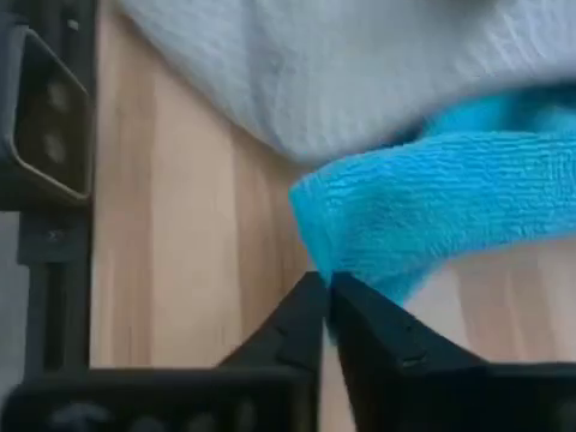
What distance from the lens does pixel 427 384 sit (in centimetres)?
6.0

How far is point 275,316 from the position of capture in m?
0.079

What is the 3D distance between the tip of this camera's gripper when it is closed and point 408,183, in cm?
3.7

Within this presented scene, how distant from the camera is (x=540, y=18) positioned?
13.5cm

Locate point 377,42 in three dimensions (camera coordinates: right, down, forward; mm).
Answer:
(35, -67, 151)

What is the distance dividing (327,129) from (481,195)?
0.191 feet

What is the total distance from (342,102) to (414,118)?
2.7cm

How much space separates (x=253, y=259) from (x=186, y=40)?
9.1 centimetres

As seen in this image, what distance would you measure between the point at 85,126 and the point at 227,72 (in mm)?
57

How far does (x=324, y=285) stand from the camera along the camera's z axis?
96 millimetres

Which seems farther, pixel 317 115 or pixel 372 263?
pixel 317 115

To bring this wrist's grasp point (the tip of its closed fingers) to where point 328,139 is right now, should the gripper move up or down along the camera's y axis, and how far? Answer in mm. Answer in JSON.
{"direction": "up", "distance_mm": 47}

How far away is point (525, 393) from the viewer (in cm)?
4.1

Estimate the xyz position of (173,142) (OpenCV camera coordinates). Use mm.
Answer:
(-46, -30, 158)

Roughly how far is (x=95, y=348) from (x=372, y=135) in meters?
0.125

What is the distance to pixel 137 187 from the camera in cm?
15.2

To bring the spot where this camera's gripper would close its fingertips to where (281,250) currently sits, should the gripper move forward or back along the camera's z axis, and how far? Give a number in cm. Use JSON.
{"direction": "forward", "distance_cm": 4.3}

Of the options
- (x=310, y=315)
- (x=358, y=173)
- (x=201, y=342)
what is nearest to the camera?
(x=310, y=315)

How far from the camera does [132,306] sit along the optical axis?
142mm

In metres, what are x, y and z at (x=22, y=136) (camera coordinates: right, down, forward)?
(-0.073, -0.022, 0.107)

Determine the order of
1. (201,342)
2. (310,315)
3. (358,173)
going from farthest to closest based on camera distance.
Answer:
(201,342) → (358,173) → (310,315)

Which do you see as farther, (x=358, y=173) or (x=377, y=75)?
(x=377, y=75)

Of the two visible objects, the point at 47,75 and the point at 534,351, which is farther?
the point at 534,351

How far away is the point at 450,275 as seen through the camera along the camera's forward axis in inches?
6.17

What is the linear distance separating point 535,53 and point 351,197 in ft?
0.290

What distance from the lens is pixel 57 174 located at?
0.123 meters

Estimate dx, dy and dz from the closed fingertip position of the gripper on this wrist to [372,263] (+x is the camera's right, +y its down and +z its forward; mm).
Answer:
(14, -5, 5)
